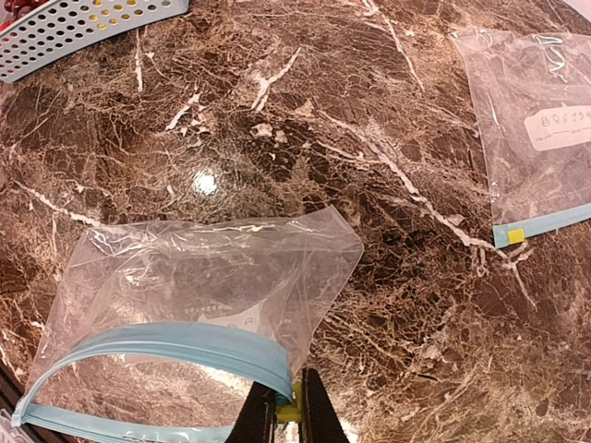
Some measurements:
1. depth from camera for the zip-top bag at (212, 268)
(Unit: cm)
It's roughly 21.4 centimeters from the lens.
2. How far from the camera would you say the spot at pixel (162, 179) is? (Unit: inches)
Approximately 9.0 inches.
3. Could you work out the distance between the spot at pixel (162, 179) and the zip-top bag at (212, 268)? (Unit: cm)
I get 8.0 centimeters.
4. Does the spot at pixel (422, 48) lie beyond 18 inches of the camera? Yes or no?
no
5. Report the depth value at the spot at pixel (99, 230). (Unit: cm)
That's 22.9 centimeters.
